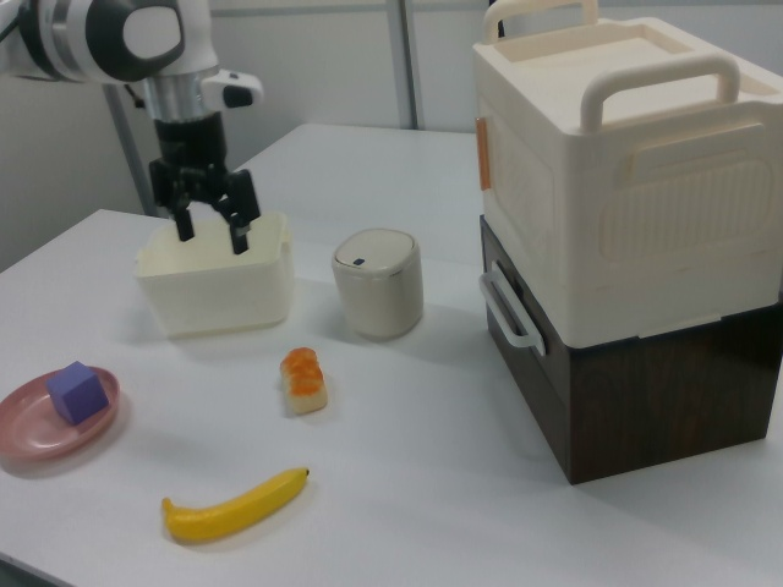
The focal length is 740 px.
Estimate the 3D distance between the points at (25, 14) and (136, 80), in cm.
11.7
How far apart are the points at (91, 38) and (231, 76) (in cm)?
17.9
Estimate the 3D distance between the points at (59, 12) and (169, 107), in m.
0.143
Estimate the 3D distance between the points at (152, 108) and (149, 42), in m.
0.108
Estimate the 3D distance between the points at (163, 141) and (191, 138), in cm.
3.6
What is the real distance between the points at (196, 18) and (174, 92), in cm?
8.0
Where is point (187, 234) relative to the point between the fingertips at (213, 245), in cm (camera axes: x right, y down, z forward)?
-3.7, -1.5, 1.8
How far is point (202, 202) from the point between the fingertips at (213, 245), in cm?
6.4
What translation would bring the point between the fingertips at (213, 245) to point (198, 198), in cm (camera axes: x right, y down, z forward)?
-0.8, -5.3, -4.1
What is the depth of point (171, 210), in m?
0.924
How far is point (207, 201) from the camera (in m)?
0.874
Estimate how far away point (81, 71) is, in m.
0.719
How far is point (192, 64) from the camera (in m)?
0.793
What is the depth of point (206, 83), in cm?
80.5
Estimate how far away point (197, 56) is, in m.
0.795
